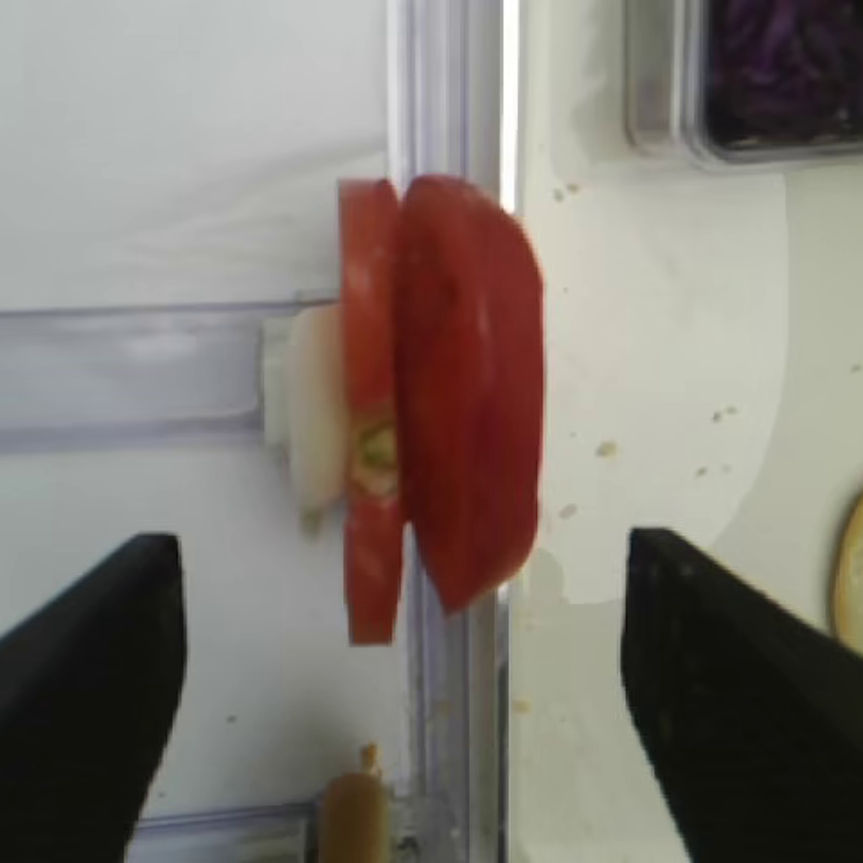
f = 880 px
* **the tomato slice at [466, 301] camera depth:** 6.0 in
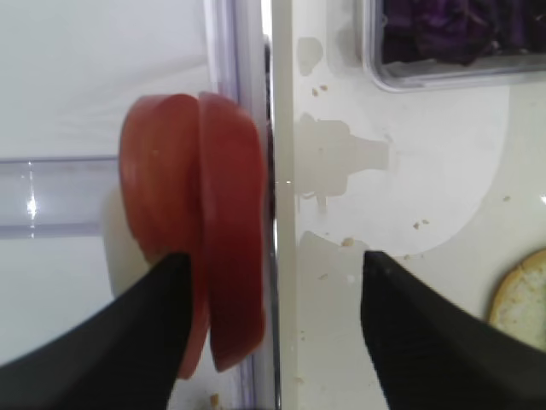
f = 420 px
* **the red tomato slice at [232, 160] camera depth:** 4.2 in
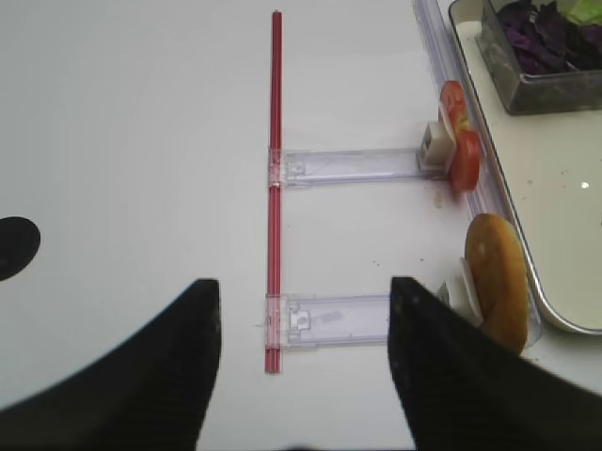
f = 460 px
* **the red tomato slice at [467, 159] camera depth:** 13.5 in
